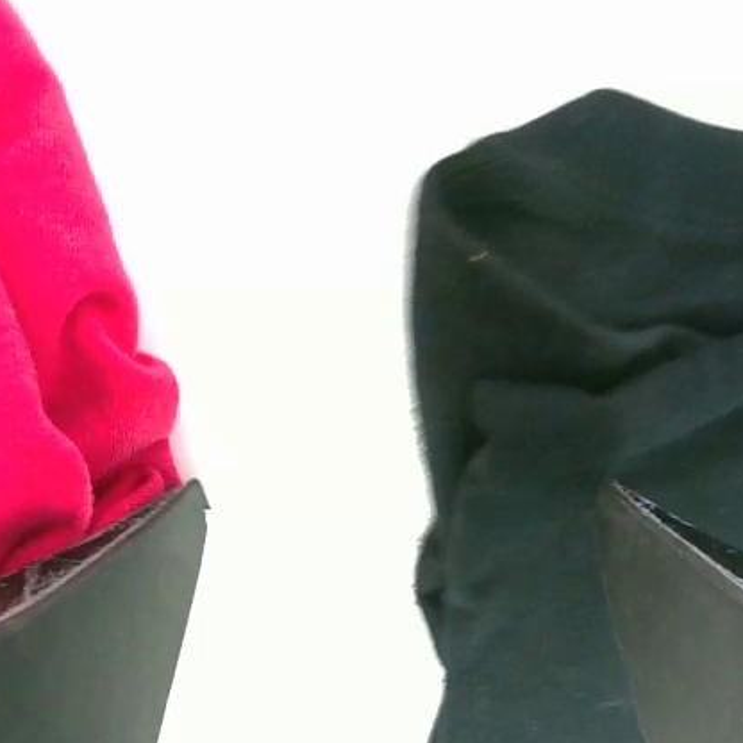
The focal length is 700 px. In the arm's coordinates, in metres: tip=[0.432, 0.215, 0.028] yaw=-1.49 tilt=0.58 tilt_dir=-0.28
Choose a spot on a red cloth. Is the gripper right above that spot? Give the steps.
Red cloth: pixel (6, 417)
Where the gripper would land: (383, 476)
Error right in the picture ~ -0.074 m
Error up in the picture ~ 0.025 m
Picture right, in the arm's axes = (cos(yaw), sin(yaw)) = (cos(-1.49), sin(-1.49)) = (0.081, -0.997)
Picture up, in the arm's axes = (-sin(yaw), cos(yaw)) = (0.997, 0.081)
Move = error right * picture right + error up * picture up = -0.074 * (0.081, -0.997) + 0.025 * (0.997, 0.081) = (0.019, 0.076) m
New position = tip + move = (0.432, 0.215) + (0.019, 0.076) = (0.451, 0.291) m
Length of the move = sqrt(0.019**2 + 0.076**2) = 0.078 m
Lined up (within 0.02 m)? 0.078 >= 0.02, so no
